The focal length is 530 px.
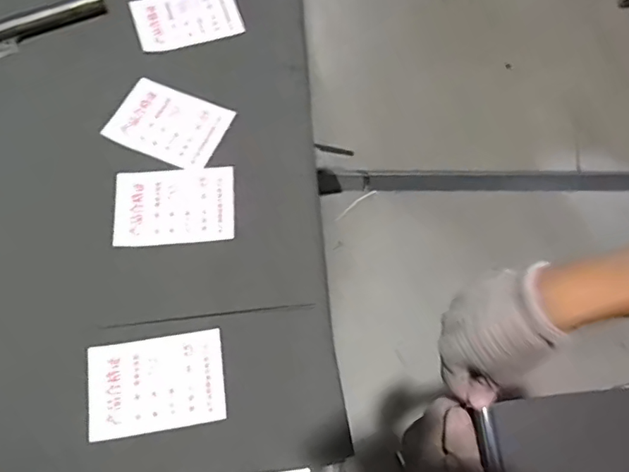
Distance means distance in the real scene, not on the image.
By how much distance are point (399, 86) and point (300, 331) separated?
1.591m

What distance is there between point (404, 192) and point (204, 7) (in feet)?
3.339

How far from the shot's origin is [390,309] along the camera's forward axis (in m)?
1.468

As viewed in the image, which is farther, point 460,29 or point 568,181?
point 460,29

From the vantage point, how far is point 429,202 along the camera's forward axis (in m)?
1.547

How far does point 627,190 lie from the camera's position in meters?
1.471

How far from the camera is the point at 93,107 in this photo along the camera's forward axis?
1.794 ft

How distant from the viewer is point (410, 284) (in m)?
1.495

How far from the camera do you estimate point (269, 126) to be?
0.548 meters

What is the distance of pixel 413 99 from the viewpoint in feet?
6.100

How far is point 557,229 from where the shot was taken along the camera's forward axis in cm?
151.9

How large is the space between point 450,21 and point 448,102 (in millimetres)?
261

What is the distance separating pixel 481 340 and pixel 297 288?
0.176m

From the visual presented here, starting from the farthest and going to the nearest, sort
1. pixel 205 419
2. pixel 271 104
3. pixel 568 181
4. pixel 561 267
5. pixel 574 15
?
pixel 574 15
pixel 568 181
pixel 271 104
pixel 205 419
pixel 561 267

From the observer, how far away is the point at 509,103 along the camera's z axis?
1.690 metres

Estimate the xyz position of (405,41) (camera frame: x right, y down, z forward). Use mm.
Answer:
(313, -651, 1856)

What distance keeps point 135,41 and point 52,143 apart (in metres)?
0.154

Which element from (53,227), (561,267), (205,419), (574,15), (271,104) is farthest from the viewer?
(574,15)

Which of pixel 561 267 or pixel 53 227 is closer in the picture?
pixel 561 267

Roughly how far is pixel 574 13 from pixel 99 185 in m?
1.815

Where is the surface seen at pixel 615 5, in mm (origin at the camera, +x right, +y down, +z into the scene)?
(978, -747, 1713)

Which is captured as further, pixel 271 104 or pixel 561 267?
pixel 271 104

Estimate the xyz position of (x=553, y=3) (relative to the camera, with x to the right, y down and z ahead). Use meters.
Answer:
(0.799, -0.768, 1.778)
